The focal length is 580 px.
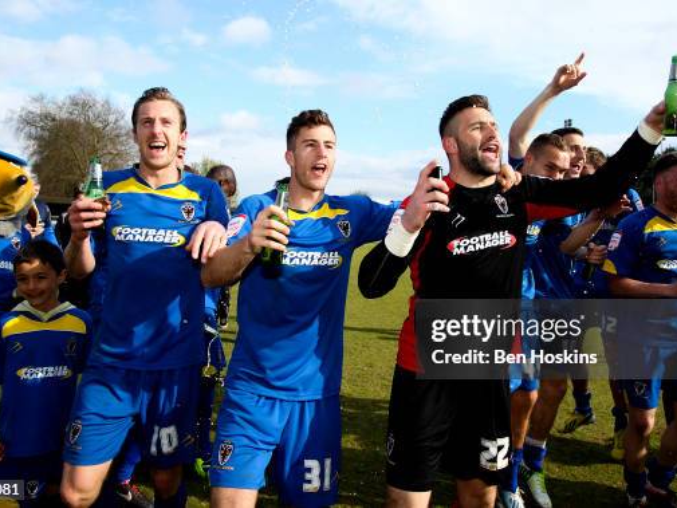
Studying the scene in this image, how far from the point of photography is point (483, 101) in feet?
11.5

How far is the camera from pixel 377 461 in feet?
18.6

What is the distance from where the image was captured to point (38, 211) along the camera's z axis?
199 inches

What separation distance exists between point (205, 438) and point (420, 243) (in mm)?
2971

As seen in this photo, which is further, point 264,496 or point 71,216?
point 264,496

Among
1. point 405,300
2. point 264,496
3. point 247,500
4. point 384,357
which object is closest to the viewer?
point 247,500

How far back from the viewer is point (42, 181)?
49.3 metres

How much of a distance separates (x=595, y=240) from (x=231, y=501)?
5.01 meters

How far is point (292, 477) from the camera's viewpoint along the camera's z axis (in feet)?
10.8

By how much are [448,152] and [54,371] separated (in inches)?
116

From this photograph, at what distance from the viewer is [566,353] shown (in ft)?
19.2

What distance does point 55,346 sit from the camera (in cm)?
394

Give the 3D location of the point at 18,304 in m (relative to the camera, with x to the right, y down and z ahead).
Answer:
(-2.32, 0.37, 4.24)

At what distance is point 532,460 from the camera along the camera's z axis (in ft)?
16.7

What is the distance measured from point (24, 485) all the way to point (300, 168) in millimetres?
2726

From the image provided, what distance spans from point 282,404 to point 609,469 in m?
3.93

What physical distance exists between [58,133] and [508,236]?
53.4 m

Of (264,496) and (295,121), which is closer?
(295,121)

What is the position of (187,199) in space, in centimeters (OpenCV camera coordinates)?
(-98, -36, 380)

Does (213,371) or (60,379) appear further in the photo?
(213,371)

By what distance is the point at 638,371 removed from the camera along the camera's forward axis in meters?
4.79

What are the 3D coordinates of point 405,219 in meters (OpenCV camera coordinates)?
(0.34, -0.18, 2.94)

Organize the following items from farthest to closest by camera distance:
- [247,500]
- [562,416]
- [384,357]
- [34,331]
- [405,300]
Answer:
[405,300]
[384,357]
[562,416]
[34,331]
[247,500]
